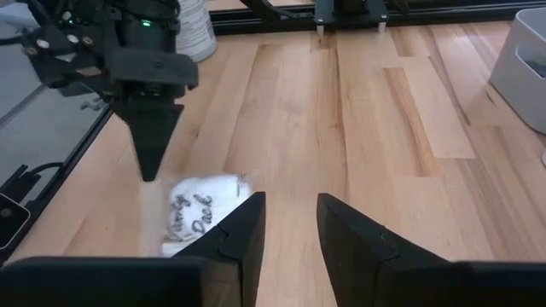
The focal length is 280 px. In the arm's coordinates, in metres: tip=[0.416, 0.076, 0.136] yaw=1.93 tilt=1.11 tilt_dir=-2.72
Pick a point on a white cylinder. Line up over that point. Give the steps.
White cylinder: pixel (196, 38)
Where the gripper would land: (305, 305)
Offset right in the picture ≈ -0.147 m
Offset up in the picture ≈ 0.386 m
Picture right, in the arm's axes = (cos(yaw), sin(yaw)) = (cos(1.93), sin(1.93)) = (-0.352, 0.936)
Picture up, in the arm's axes = (-sin(yaw), cos(yaw)) = (-0.936, -0.352)
Move = offset right · picture right + offset up · picture up = -0.147 · (-0.352, 0.936) + 0.386 · (-0.936, -0.352) = (-0.310, -0.273) m
Target = tip + move = (0.416, 0.076) + (-0.310, -0.273) = (0.106, -0.197) m
Distance to move = √((-0.310)² + (-0.273)²) = 0.413 m
Already lined up (within 0.02 m)? 0.413 ≥ 0.02, so no
